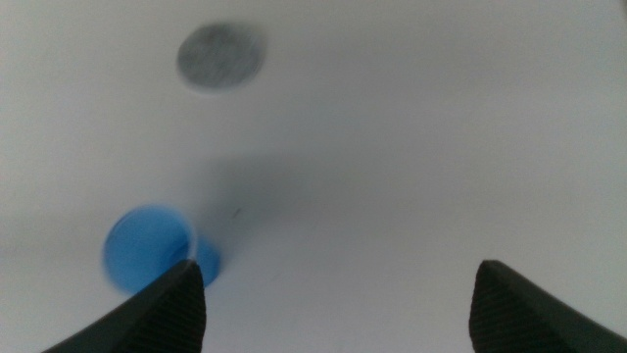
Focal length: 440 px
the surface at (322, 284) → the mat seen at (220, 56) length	0.26 meters
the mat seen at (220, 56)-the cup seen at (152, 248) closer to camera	the cup
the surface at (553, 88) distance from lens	0.39 meters
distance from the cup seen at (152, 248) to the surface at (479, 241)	0.26 meters
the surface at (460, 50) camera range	0.42 meters
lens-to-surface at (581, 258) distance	0.33 meters
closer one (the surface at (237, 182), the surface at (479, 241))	the surface at (479, 241)
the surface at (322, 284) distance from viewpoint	0.36 meters
